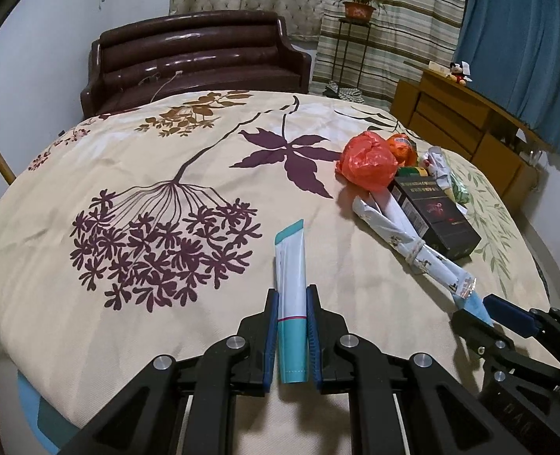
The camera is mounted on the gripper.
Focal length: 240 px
I wonder if the spot at (400, 395) is further away from the camera than the spot at (179, 95).
Answer:
no
Need depth of the spot at (213, 120) from the camera. Use cm.
Answer:
It's 30.5 centimetres away.
Find the depth of the spot at (348, 240). Use cm.
Answer:
Around 17.2 centimetres.
Which one is closer to the lens, the spot at (244, 261) or the spot at (191, 146), in this image?
Answer:
The spot at (244, 261) is the nearer one.
